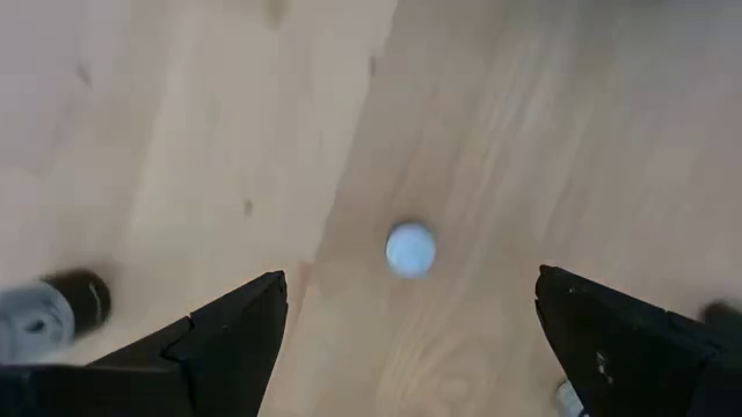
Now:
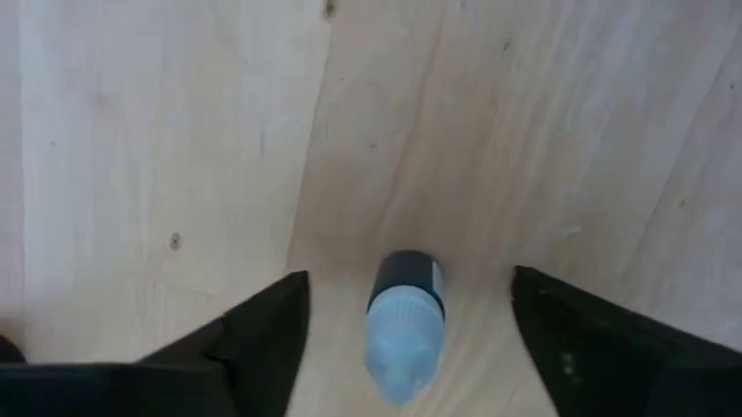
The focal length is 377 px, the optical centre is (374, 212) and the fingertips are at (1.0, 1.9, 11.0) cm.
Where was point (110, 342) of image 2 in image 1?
[185, 290]
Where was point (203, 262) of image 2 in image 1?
[266, 223]
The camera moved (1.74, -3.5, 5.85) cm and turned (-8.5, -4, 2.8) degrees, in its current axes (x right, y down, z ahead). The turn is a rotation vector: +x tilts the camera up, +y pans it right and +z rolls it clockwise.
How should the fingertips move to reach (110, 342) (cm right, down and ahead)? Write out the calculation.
Same point in image 1: (185, 290)
Lens distortion: small
With the camera's turn undone = (185, 290) rotated by (8.5, 4, -2.8) degrees = (223, 239)
Parallax in x = 223 - 110 = 113 px
Pixels from centre = 223 - 374 = -151 px
Depth = (focal length * move right - pixels from centre * move ahead) / parallax = (377 * 1.74 - (-151) * 5.85) / 113 = (655.98 - (-883.35)) / 113 = 1539.33 / 113 = 13.6 cm
Right of the camera ~ -9.7 cm
Down from the camera ~ 4.8 cm
Offset = (right, down, depth) - fingertips = (-9.7, 4.8, 13.6) - (1.0, 1.9, 11.0) = (-10.7, 2.9, 2.6) cm
Between the fingers? no
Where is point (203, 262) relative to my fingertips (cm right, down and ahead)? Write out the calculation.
Same point in image 1: (266, 223)
Lens distortion: small
With the camera's turn undone = (266, 223) rotated by (8.5, 4, -2.8) degrees = (293, 172)
Parallax in x = 293 - 203 = 90 px
Pixels from centre = 293 - 374 = -81 px
Depth = (focal length * move right - pixels from centre * move ahead) / parallax = (377 * 1.74 - (-81) * 5.85) / 90 = (655.98 - (-473.85)) / 90 = 1129.83 / 90 = 12.6 cm
Right of the camera = (x - centre x) * depth / focal length = (203 - 374) * 12.6 / 377 = -5.7 cm
Down from the camera = (y - centre y) * depth / focal length = (262 - 212) * 12.6 / 377 = 1.7 cm
Offset = (right, down, depth) - fingertips = (-5.7, 1.7, 12.6) - (1.0, 1.9, 11.0) = (-6.7, -0.2, 1.6) cm
Between the fingers? no
